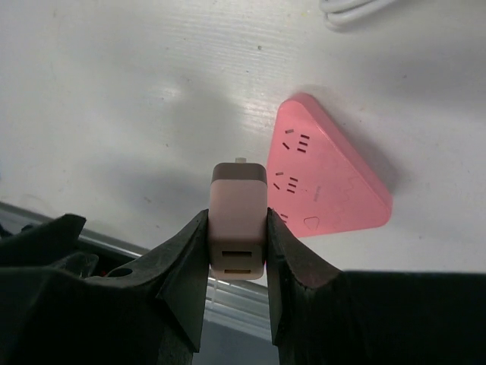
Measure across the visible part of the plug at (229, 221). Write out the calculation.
Physical span ≈ 2.5 cm
Opposite edges: (208, 221), (266, 221)
Apparent span = 266 - 208 = 58 px
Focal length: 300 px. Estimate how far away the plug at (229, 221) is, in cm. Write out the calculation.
Distance = focal length · physical span / apparent span = 300 · 2.5 / 58 = 12.9 cm
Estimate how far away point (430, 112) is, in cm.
24.9
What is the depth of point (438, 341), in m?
0.030
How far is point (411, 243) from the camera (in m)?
0.311
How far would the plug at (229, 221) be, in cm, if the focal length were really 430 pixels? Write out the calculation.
Distance = focal length · physical span / apparent span = 430 · 2.5 / 58 = 18.5 cm
